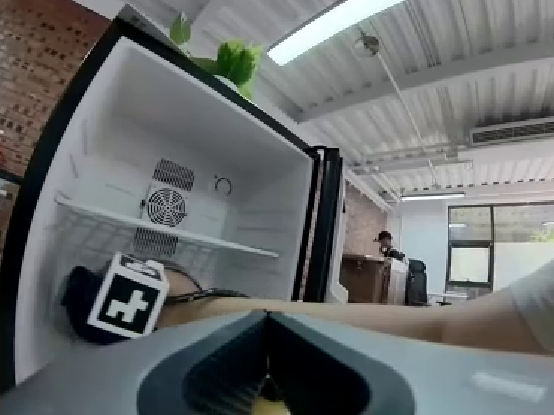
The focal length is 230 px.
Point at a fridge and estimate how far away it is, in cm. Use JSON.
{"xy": [153, 161], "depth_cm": 42.1}
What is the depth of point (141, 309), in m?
0.196
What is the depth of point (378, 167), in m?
3.415
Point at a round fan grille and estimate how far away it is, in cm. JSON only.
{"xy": [166, 205], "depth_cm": 42.6}
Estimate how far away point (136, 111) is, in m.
0.343
